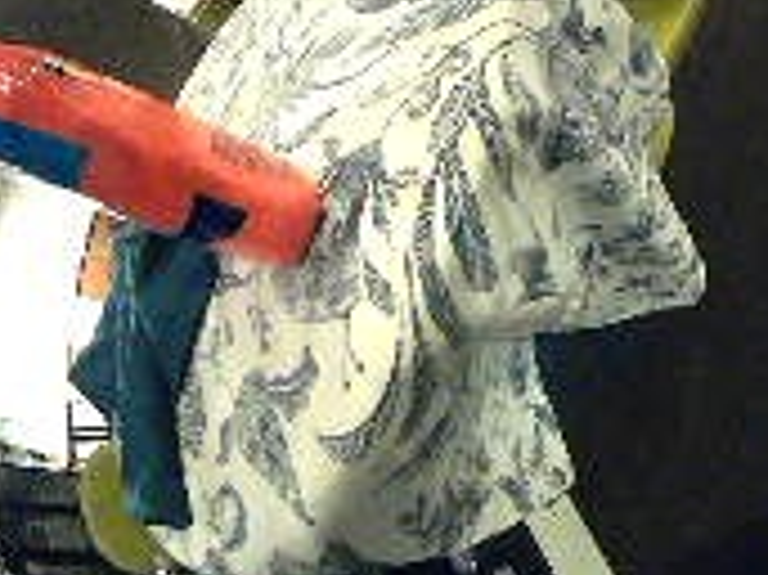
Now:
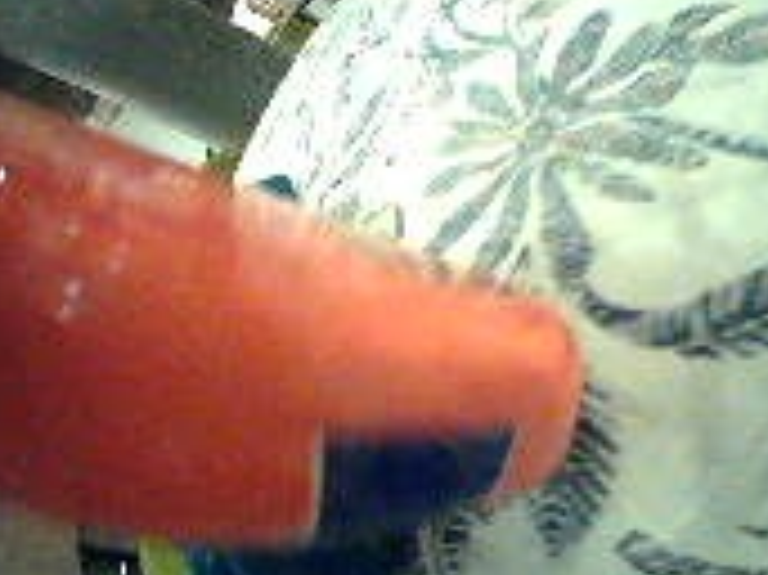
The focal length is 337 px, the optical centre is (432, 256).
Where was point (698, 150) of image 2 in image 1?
[310, 90]
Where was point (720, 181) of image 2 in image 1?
[311, 99]
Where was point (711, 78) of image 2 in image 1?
[325, 62]
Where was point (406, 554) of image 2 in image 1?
[218, 270]
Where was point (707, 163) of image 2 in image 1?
[310, 94]
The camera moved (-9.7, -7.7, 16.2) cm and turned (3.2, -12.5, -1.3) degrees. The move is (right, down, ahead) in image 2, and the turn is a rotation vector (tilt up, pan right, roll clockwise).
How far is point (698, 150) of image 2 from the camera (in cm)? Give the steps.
Same point in image 1: (310, 90)
Lens distortion: too large to triangulate
Depth ≈ 6.5 cm
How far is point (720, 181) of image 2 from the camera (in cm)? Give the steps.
Same point in image 1: (311, 99)
Lens distortion: too large to triangulate
Depth ≈ 6.0 cm
